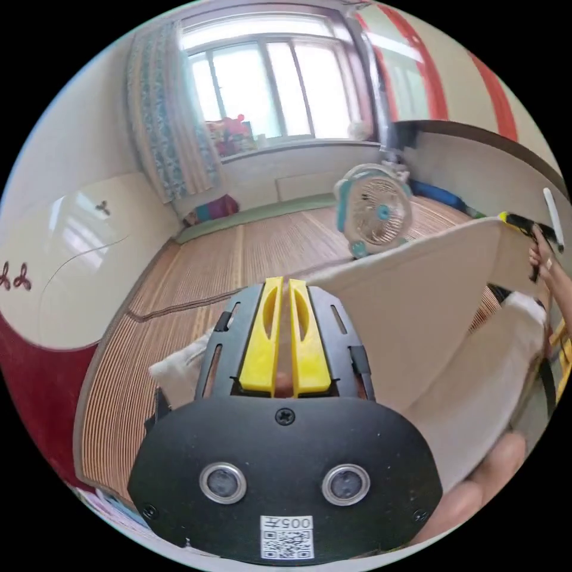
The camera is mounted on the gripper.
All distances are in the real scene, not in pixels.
Straight-line distance, the point at (230, 212) to the point at (301, 220)?
=> 79.7 cm
depth from camera for the point at (167, 245)
=> 106.2 cm
Give me the range from the camera to the point at (230, 212).
=> 144.9 cm
